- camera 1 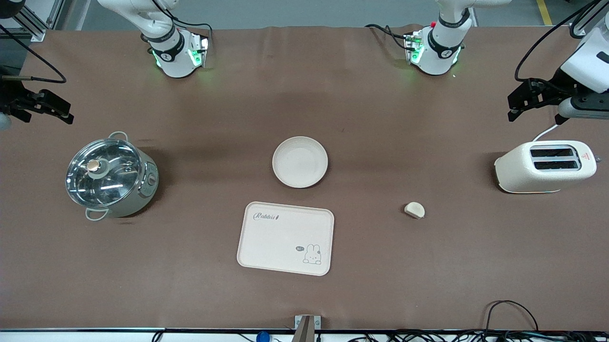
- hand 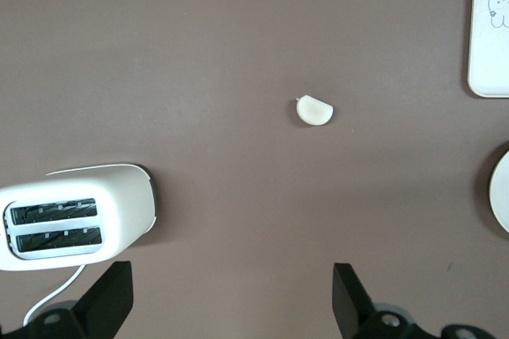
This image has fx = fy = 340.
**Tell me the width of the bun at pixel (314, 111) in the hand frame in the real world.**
4.6cm

